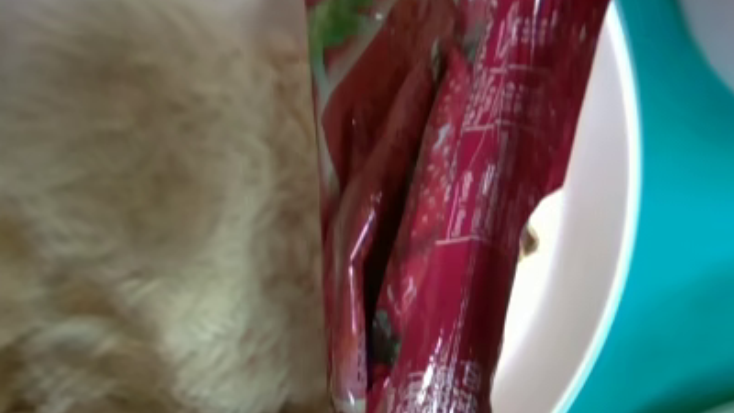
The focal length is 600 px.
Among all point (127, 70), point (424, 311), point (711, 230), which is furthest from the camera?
point (711, 230)

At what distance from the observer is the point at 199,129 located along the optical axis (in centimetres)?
11.3

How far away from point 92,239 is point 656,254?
0.13 m

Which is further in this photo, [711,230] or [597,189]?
[711,230]

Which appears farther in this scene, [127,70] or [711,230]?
[711,230]

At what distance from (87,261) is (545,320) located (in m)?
0.10

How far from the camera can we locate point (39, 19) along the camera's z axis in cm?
10.7

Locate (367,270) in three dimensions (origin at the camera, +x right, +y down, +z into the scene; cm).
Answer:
(0.0, 0.9, 8.4)

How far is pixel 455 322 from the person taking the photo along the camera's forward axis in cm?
8.4

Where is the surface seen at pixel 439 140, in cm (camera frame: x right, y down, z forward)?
(1.0, -0.9, 8.2)

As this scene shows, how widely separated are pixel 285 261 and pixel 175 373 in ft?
0.10

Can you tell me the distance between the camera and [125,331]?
4.38 inches

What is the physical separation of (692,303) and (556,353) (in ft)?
0.16

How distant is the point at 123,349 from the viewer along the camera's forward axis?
0.11 metres

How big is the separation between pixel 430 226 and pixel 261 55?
0.05 m

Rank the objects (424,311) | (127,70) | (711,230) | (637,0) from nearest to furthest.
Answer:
(424,311) < (127,70) < (637,0) < (711,230)

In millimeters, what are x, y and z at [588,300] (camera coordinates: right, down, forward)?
(49, 21, 131)

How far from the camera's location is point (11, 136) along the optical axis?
0.360 ft

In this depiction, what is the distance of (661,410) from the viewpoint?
16.9 centimetres

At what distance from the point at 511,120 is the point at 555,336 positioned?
71mm

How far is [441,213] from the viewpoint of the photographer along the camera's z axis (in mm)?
83

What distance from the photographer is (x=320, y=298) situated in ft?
0.40

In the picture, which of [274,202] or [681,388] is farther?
[681,388]
